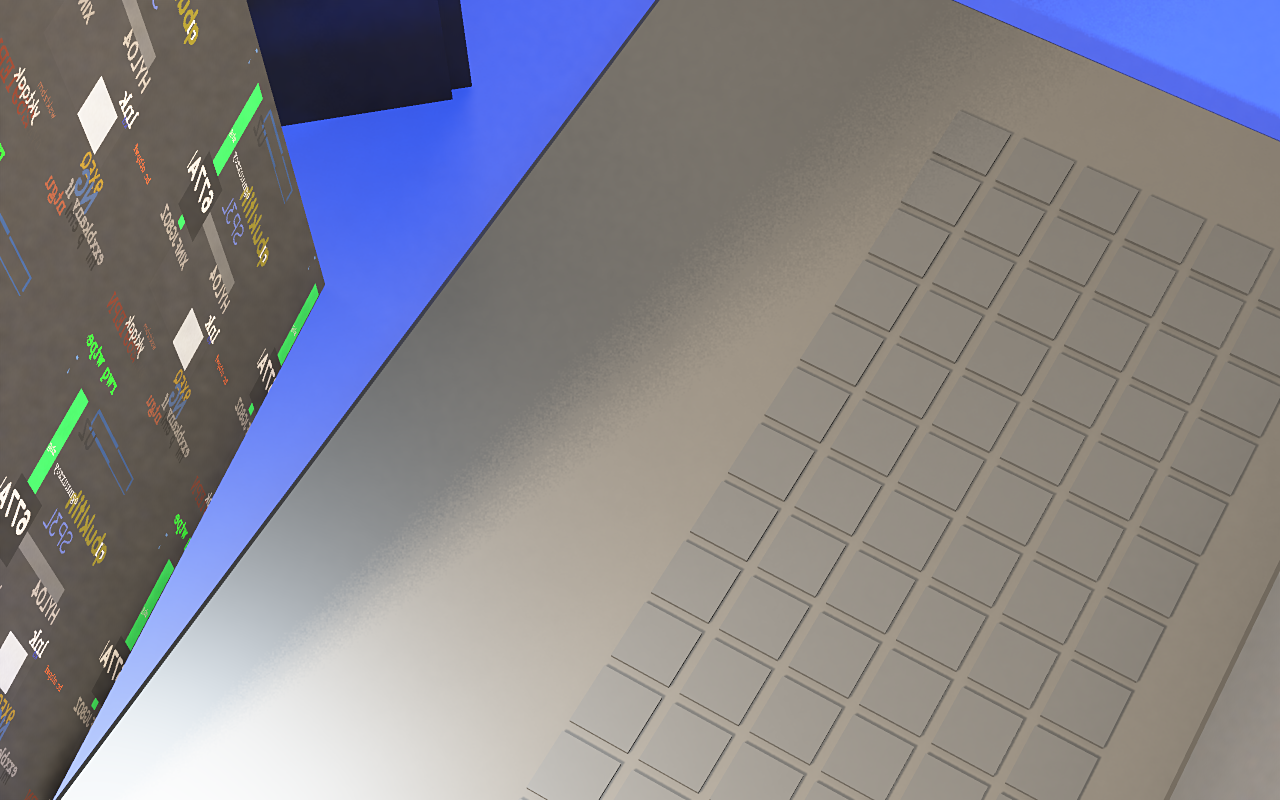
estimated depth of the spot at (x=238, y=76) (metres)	0.464
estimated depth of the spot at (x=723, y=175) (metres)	0.560
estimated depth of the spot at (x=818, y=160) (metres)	0.562
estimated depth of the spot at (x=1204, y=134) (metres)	0.564
